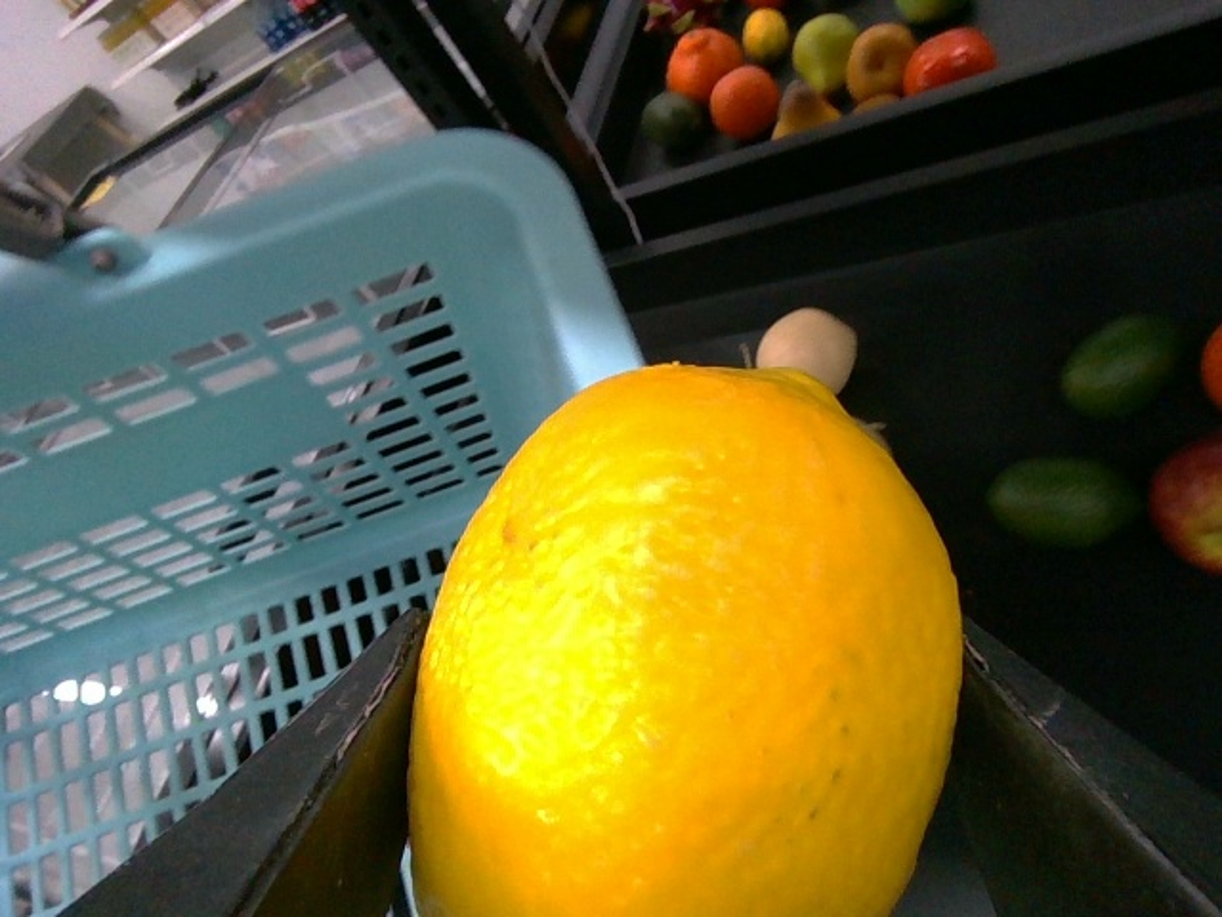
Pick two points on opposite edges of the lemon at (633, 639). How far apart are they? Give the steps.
Real span ≈ 5.5 cm
Edges: (426, 639), (963, 639)
Span in pixels = 963 − 426 = 537 px
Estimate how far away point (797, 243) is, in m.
0.721
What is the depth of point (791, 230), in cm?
71.1
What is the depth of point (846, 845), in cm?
6.8
